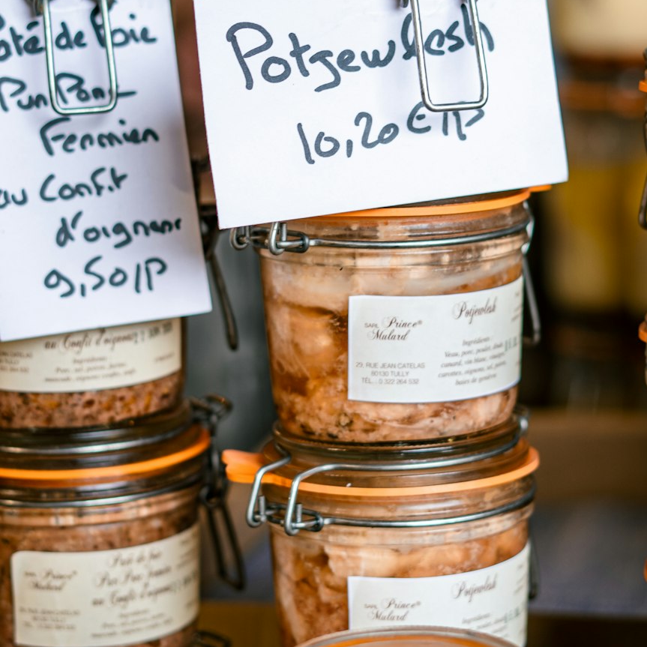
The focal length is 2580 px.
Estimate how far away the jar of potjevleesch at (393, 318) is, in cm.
93.1
